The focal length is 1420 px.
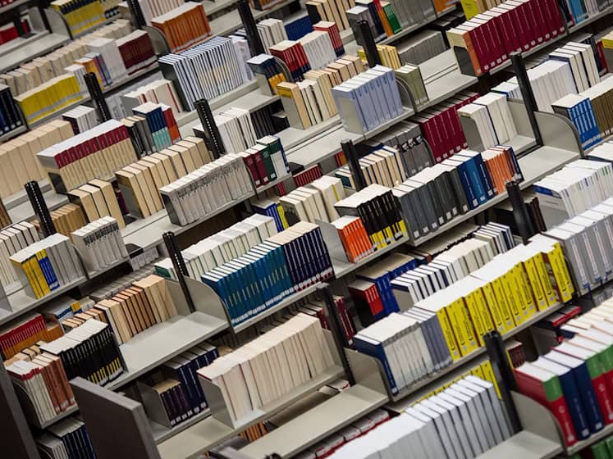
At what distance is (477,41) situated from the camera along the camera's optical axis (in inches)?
406

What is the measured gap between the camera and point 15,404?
27.8ft

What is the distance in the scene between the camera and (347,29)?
12097 millimetres

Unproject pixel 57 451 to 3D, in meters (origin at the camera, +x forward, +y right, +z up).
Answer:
(8.65, -1.51, -1.35)

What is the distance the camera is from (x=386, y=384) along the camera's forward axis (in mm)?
7948

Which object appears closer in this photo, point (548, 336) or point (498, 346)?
point (498, 346)

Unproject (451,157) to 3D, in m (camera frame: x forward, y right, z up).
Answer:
(9.34, 0.96, 0.47)

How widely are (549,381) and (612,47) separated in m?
4.10

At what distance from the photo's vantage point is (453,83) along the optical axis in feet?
34.4

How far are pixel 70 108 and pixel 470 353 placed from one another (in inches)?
189

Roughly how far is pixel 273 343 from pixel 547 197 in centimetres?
200

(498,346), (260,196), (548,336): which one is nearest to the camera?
(498,346)

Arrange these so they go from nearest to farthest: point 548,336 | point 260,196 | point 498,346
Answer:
point 498,346 < point 548,336 < point 260,196

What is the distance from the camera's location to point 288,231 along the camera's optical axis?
9022 mm

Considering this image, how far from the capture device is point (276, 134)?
10.8 meters

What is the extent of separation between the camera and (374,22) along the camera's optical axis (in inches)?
450

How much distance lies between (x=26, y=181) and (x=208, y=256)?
7.61 ft

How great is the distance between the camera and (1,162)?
10.6 m

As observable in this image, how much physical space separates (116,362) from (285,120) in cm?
315

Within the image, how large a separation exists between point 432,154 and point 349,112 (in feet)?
2.19

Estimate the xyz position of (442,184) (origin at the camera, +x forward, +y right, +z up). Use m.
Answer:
(9.17, 0.88, 0.30)

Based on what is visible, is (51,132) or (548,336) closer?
(548,336)
